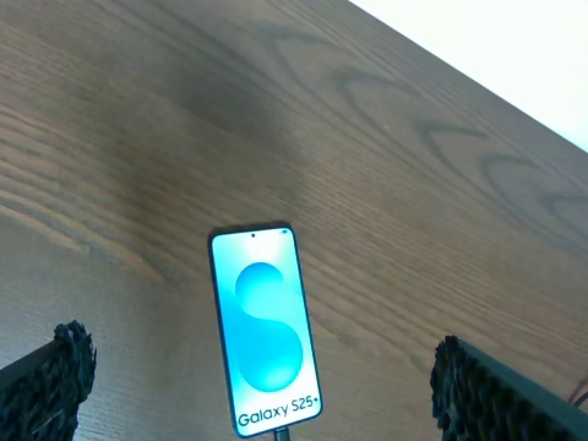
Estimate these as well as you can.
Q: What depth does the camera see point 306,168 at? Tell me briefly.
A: Close to 376 millimeters.
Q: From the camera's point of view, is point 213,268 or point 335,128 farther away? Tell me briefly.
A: Point 335,128, I'd say.
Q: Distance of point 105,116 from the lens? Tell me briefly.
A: Roughly 305 millimeters from the viewpoint.
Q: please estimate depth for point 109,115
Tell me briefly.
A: About 306 millimeters.
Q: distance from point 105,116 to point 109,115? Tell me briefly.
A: roughly 3 millimeters
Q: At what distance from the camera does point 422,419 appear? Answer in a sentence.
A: Point 422,419 sits about 374 millimeters away.
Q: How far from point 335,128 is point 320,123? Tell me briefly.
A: Somewhere around 17 millimeters.
